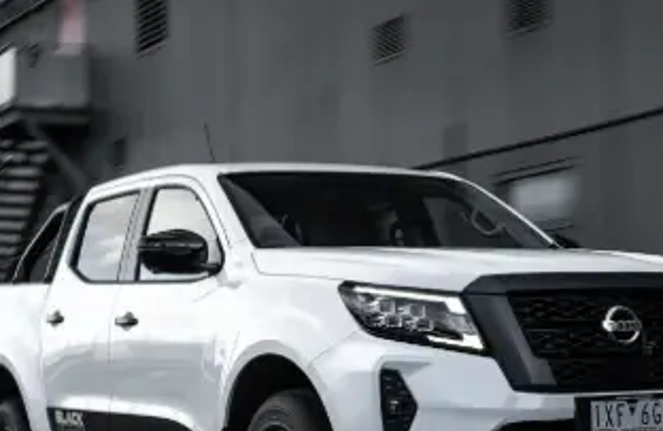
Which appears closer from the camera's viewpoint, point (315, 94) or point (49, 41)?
point (315, 94)

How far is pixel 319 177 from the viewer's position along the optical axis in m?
8.46

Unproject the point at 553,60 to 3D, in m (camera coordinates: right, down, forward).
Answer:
(2.10, -1.46, 16.96)

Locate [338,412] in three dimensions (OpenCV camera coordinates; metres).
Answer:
(0.03, 0.75, 6.76)

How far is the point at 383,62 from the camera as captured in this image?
1998cm

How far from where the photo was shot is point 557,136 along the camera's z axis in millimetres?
14552

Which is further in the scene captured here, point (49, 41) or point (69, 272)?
point (49, 41)

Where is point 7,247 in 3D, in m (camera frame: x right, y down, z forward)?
(-5.50, 0.55, 30.67)

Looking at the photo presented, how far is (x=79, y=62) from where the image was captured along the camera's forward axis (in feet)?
91.2

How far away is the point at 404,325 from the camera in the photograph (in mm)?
6752

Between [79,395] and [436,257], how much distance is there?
2.50 metres

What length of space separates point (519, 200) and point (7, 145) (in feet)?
50.5

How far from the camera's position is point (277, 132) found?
72.6ft

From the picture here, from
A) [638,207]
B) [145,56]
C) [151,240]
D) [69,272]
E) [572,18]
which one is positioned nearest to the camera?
[151,240]

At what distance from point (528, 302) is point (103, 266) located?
2.83m

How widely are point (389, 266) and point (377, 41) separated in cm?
1343

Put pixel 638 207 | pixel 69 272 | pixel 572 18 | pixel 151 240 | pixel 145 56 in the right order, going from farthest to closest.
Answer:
pixel 145 56 > pixel 572 18 > pixel 638 207 > pixel 69 272 > pixel 151 240

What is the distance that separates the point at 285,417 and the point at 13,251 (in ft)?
78.6

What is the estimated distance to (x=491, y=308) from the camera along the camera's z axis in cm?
673

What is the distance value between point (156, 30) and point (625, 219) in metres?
13.3

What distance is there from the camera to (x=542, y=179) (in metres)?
15.0

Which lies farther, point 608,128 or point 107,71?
point 107,71

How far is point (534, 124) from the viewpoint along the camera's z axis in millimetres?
17089
